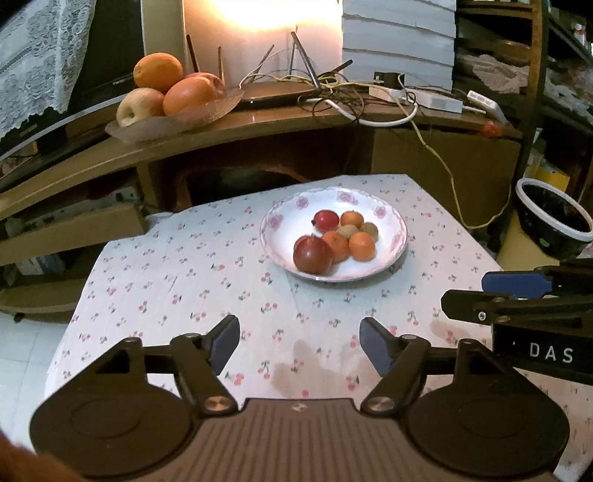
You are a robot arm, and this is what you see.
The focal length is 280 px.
- I want to know how far the large dark red apple @ <312, 255> is from the camera. Give it in mm. No need to be exact. Tell me briefly.
- Roughly 279 mm from the viewpoint.
- I want to know how far the small red fruit @ <326, 219> is from the camera. Give it in mm. No need to be exact. Tell me briefly.
- Roughly 346 mm from the viewpoint.
- I want to know how far the spot at pixel <324, 73> is from the camera. Give it in mm. No need to be exact. Tell me briefly.
- Roughly 525 mm from the viewpoint.
- I want to know how far the white floral plate @ <393, 256> is from the camera. Give it in mm. No need to be exact. Tell me briefly.
- Roughly 298 mm from the viewpoint.
- I want to know how far the spot at pixel <255, 267> is from the camera. Give it in mm. No need to be exact. Tell me briefly.
- Roughly 333 mm from the viewpoint.
- I want to know how far the spot at pixel <106, 339> is from the camera. Give it in mm. No need to be exact. Tell me briefly.
- Roughly 250 mm from the viewpoint.
- How much farther off is the spot at pixel <419, 72> than the spot at pixel <298, 168> in mm? No need to be exact. Tell me briefly.
- Around 149 mm, I think.
- How far from the large dark red apple @ <312, 255> is the small red fruit @ <326, 219> in mm? No need to be exact. Tell me briefly.
- approx 85 mm
